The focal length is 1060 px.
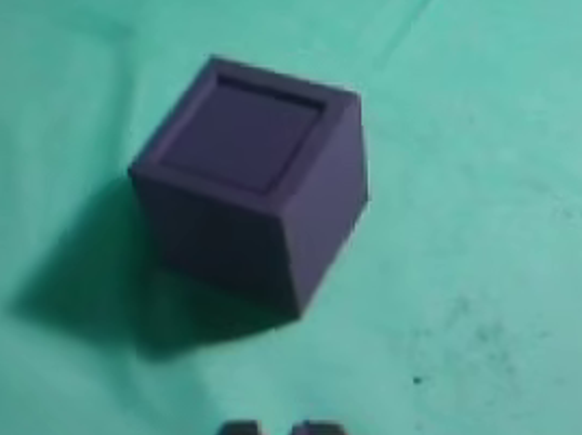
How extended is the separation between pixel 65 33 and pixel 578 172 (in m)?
0.33

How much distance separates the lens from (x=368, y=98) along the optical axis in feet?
1.96

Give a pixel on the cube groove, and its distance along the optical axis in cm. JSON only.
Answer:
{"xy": [249, 128], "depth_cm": 48.1}

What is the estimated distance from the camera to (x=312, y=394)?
0.48m

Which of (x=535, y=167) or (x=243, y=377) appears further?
(x=535, y=167)

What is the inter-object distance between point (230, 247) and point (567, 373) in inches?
6.30

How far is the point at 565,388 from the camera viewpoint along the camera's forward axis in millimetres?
469

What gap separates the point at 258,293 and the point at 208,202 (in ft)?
0.20

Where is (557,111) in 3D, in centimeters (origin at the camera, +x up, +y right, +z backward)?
(5.7, 14.3, -57.3)

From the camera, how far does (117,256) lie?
540mm

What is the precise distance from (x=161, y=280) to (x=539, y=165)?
0.668ft

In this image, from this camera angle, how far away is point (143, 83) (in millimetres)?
628

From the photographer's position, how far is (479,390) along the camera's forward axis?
474mm

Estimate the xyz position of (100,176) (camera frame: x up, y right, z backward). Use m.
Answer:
(0.023, -0.104, -0.578)

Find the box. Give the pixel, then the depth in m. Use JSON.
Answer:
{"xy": [249, 182], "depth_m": 0.460}

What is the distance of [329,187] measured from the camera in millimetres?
487

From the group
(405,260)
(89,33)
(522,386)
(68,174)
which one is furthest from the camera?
(89,33)

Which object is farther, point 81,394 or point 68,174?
point 68,174

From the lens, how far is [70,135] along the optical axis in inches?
23.77
